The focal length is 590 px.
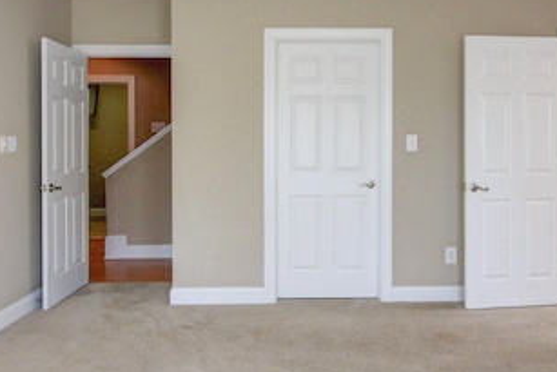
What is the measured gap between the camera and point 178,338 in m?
3.73

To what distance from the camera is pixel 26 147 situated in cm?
436

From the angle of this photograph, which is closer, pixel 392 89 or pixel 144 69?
pixel 392 89

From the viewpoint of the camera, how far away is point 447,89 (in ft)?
14.4

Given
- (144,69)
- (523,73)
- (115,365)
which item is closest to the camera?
(115,365)

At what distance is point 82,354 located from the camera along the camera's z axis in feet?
11.4

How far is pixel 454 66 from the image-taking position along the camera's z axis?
173 inches

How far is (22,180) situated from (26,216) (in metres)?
0.27

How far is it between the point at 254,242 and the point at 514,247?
1922 mm

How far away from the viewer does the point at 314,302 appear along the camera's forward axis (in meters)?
4.47

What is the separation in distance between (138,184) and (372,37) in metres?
3.35

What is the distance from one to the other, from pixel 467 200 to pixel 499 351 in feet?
3.89

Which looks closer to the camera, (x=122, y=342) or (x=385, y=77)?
(x=122, y=342)

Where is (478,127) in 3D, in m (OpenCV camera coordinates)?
(1.44, -0.42, 4.15)

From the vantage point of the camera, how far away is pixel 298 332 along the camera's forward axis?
3.77 meters

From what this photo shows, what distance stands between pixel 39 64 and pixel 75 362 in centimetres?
235

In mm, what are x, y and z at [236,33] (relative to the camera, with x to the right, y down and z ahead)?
(-305, -1140, 4416)

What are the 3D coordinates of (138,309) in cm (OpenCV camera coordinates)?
(-103, 92, 441)

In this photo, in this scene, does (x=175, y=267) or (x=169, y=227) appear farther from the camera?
(x=169, y=227)

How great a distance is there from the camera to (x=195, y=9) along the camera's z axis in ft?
14.5

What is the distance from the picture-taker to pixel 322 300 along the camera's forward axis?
4.51 m

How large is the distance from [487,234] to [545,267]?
53cm

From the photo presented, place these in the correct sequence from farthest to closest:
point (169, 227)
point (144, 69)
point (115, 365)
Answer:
point (144, 69) → point (169, 227) → point (115, 365)
